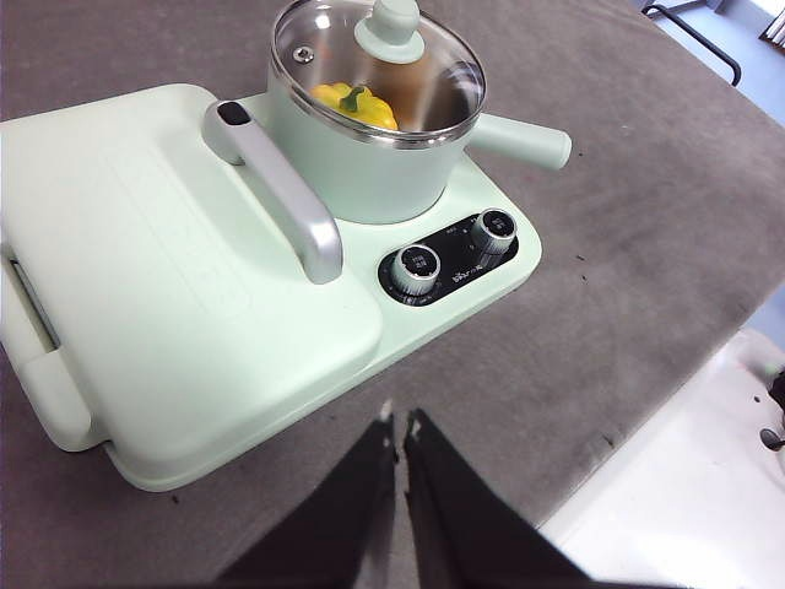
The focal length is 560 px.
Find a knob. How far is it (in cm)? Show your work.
Position in the image: (415, 264)
Opposite edges: (415, 244), (415, 295)
Apparent span = 295 - 244 = 51 px
Real span ~ 3.7 cm
Depth = focal length * real span / apparent span = 560 * 3.7 / 51 = 40.6 cm
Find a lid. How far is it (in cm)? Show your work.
Position in the image: (345, 54)
Opposite edges: (275, 74), (482, 74)
Apparent span = 482 - 275 = 207 px
Real span ~ 15.2 cm
Depth = focal length * real span / apparent span = 560 * 15.2 / 207 = 41.1 cm
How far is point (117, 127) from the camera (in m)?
0.374
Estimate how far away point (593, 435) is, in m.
0.444
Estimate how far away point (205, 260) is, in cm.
33.5
